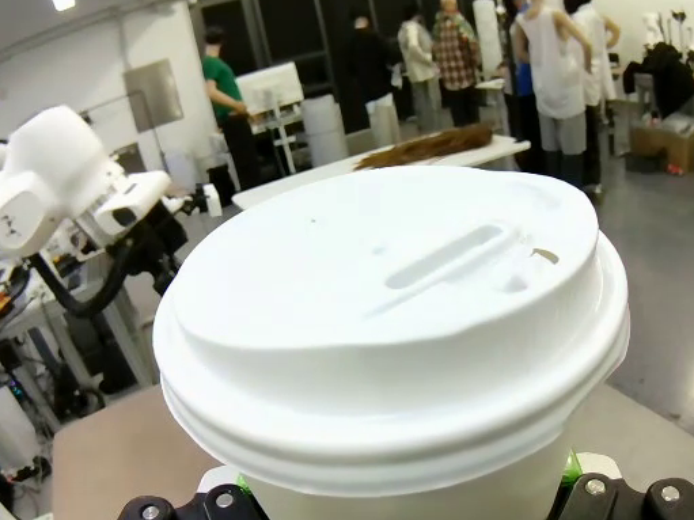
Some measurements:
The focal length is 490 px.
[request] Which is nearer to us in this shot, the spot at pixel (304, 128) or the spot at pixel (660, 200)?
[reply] spot at pixel (660, 200)
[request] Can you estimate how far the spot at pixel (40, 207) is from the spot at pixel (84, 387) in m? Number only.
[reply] 2.08
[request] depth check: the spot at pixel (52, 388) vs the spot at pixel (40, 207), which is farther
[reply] spot at pixel (52, 388)
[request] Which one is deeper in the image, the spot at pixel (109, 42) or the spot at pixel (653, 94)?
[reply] spot at pixel (109, 42)
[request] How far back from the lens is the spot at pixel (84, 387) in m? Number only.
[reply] 2.16
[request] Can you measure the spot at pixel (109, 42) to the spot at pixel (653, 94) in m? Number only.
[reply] 5.68
